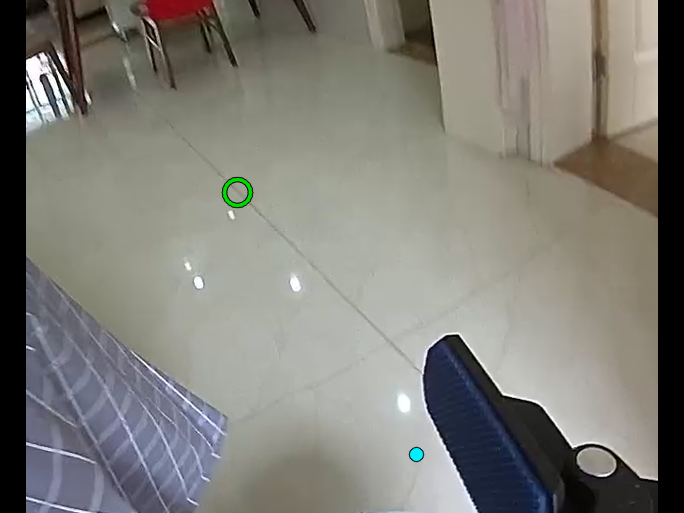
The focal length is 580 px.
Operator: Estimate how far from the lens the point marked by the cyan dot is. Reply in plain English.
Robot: The distance between the lens and the point marked by the cyan dot is 1.03 meters.
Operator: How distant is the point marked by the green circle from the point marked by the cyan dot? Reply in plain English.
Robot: The straight-line distance between the point marked by the cyan dot and the point marked by the green circle is 1.14 meters.
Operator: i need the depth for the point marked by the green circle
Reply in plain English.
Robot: Along the camera's viewing axis, the point marked by the green circle is 1.89 meters out.
